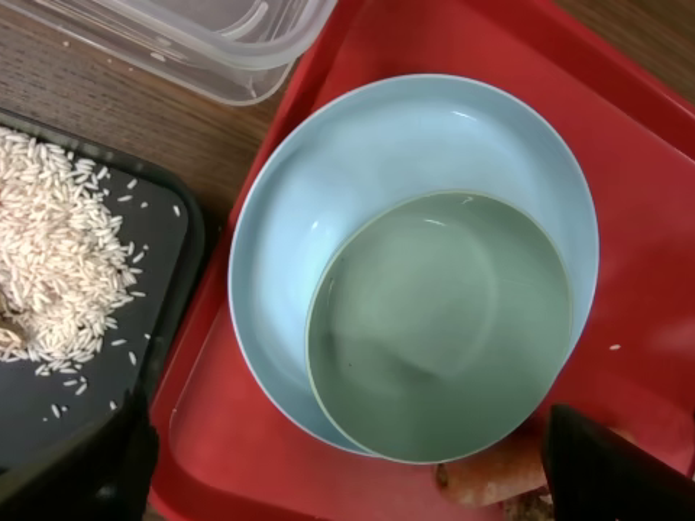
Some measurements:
> Measure the straight-line distance from pixel [468, 132] to pixel [291, 308].
(A) 24 cm
(B) 6 cm
(C) 12 cm
C
> If I'm looking through this camera, how far away is pixel [563, 443]?
(A) 9 cm
(B) 1 cm
(C) 2 cm
(D) 4 cm
A
> Pixel [102, 478] or pixel [145, 285]: which one is farther away from the camera?
(A) pixel [102, 478]
(B) pixel [145, 285]
B
